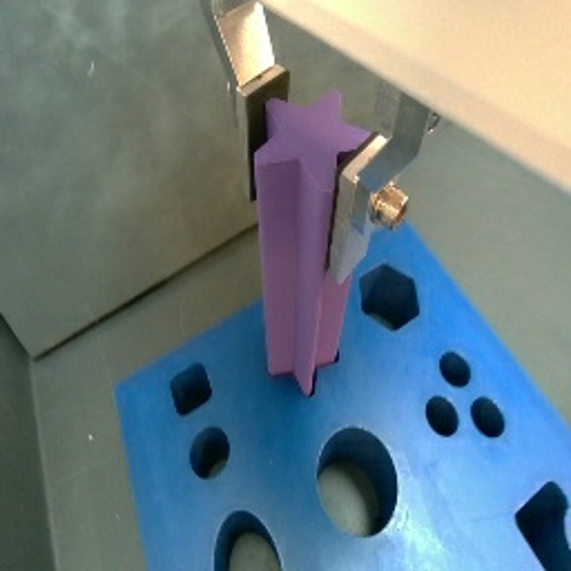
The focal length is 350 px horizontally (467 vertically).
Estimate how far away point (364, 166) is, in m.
0.111
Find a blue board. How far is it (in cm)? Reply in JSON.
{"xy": [469, 467], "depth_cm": 19.1}
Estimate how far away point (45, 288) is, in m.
0.281
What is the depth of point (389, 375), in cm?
21.8
